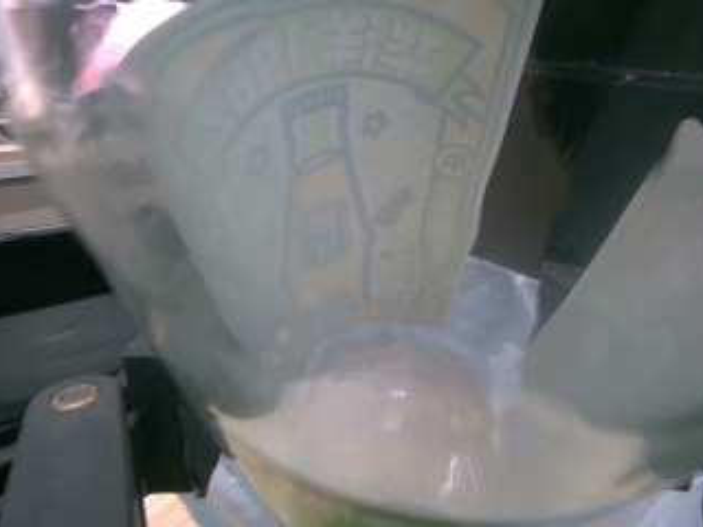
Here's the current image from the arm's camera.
(1) is the camera less than 2000 mm away from point (88, 369)
a) No
b) Yes
Solution: b
(2) Of the two, point (9, 396) and point (20, 321), which is closest to the camera?
a) point (20, 321)
b) point (9, 396)
Solution: b
(3) From the camera's point of view, is point (23, 405) or point (40, 323) farther away?
a) point (40, 323)
b) point (23, 405)
Solution: a
(4) distance camera point (108, 345)
a) 1025 mm
b) 1924 mm
c) 546 mm
Solution: a
(5) What distance is point (88, 304) from the camera at?
a) 1158 mm
b) 2214 mm
Solution: a
